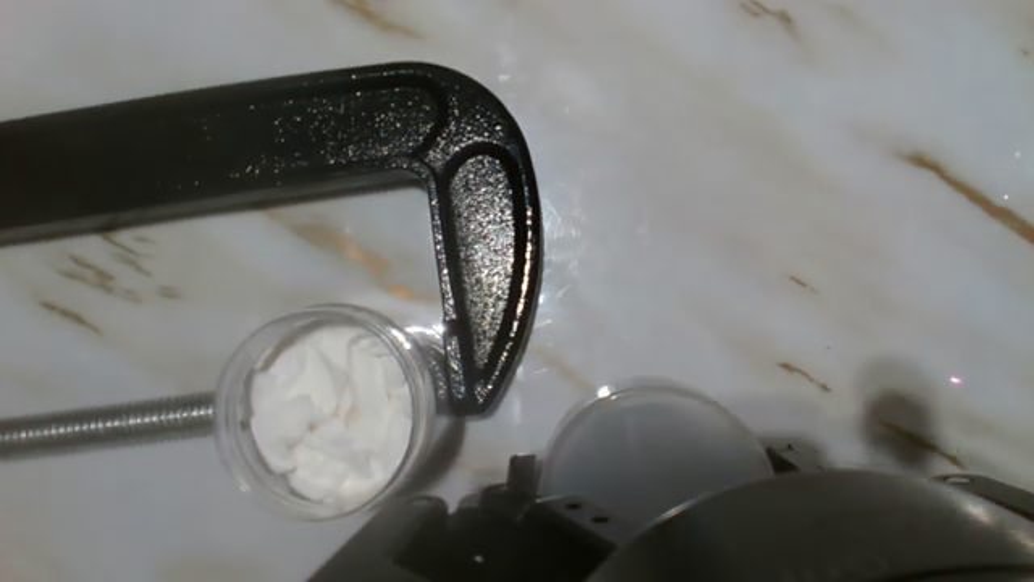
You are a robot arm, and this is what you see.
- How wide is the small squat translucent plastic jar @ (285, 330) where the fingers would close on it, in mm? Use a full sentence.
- In reality, the small squat translucent plastic jar @ (285, 330) is 66 mm wide.
